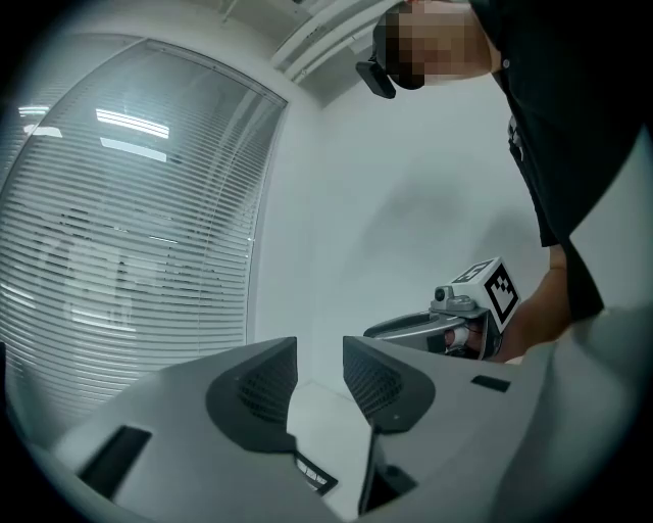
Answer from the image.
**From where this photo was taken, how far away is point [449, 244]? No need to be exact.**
380mm.

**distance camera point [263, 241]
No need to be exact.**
561mm.

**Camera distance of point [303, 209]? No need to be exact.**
731mm.

